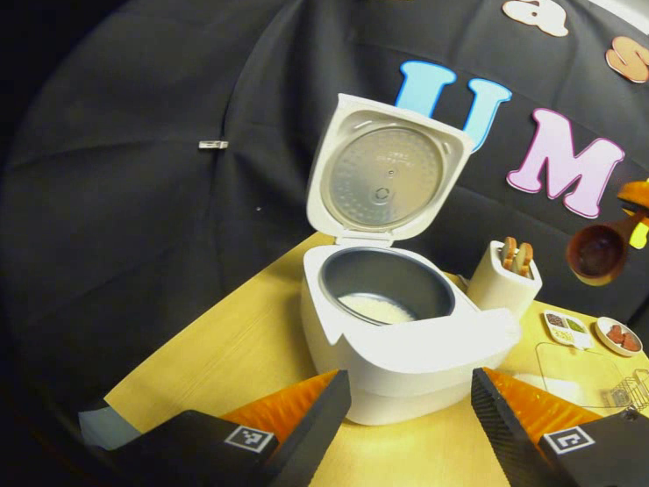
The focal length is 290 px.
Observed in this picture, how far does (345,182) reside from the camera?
412mm

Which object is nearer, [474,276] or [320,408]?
[320,408]

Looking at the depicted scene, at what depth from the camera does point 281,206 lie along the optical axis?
902mm

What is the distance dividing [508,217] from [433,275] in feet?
1.501

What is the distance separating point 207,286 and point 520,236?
3.610 feet

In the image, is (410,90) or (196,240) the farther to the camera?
(196,240)

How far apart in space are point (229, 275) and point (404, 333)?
85.9 cm

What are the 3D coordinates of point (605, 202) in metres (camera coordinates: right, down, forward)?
(0.833, -0.157, 0.521)

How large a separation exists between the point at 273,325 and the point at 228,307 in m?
0.096

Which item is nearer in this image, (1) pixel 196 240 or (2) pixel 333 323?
(2) pixel 333 323

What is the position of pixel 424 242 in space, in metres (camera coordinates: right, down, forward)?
(0.296, -0.003, 0.800)

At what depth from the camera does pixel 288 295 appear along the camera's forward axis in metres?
0.564

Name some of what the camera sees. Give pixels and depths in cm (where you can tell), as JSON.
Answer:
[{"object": "clear tray", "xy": [586, 365]}, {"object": "dark inner pot", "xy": [377, 304], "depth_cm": 48.7}, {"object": "white chopstick holder", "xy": [502, 282], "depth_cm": 46.3}, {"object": "wooden spoon", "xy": [597, 252]}, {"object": "divided white dish", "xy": [565, 328], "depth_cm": 50.1}, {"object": "small wire rack", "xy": [634, 386]}]

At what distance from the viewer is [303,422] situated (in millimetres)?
92

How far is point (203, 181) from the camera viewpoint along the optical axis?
0.837m

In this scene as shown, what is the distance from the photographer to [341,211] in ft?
1.456

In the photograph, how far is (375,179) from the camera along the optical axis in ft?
1.376

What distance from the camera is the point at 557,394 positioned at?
31.4cm
